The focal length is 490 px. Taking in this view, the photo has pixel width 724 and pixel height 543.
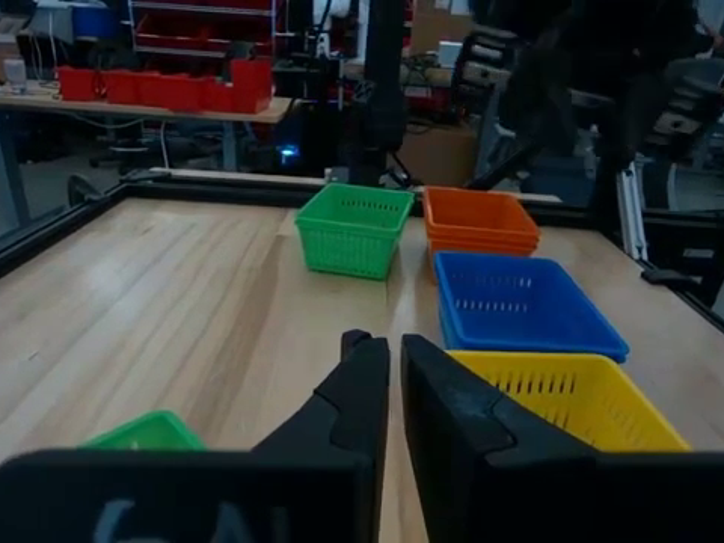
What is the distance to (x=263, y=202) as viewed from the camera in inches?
30.44

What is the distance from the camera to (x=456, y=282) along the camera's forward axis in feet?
1.539

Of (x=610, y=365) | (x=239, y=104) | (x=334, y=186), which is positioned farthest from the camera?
(x=239, y=104)

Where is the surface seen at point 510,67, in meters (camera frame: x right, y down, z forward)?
(0.107, -0.147, 0.351)

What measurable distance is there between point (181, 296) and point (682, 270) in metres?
0.707

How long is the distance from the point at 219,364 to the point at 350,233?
202 millimetres

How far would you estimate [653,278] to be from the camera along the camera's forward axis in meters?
0.598

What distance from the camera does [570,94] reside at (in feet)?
1.135

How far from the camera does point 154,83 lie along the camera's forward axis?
77.95 inches

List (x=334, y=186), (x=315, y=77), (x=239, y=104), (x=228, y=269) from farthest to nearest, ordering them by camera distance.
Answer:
(x=315, y=77)
(x=239, y=104)
(x=334, y=186)
(x=228, y=269)

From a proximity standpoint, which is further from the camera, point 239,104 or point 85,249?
point 239,104

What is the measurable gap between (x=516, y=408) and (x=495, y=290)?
0.414m

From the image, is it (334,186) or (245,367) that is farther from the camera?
(334,186)

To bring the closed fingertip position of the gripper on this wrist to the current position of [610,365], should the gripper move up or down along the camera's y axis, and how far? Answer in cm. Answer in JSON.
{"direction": "down", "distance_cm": 3.8}

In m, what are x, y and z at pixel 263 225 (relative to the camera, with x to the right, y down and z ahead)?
(-0.139, -0.064, 0.686)

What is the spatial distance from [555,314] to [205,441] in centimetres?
30.6

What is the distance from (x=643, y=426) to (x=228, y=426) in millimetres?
253

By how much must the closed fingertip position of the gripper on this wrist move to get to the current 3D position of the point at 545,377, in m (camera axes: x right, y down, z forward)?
(0.109, 0.048, 0.204)

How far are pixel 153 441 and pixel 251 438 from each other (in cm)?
8.4

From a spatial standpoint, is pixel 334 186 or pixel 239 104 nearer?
pixel 334 186

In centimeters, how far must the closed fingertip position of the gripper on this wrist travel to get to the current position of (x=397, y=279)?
44.6

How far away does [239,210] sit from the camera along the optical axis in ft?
2.435

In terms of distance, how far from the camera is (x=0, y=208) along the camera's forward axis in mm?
3193

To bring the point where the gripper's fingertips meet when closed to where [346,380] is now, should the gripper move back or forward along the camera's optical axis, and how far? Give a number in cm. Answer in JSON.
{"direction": "back", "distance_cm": 2.9}

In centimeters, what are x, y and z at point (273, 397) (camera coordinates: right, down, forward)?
(-6.5, 9.3, 35.8)

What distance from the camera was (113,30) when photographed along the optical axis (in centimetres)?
323.8

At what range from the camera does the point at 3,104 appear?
2.100 metres
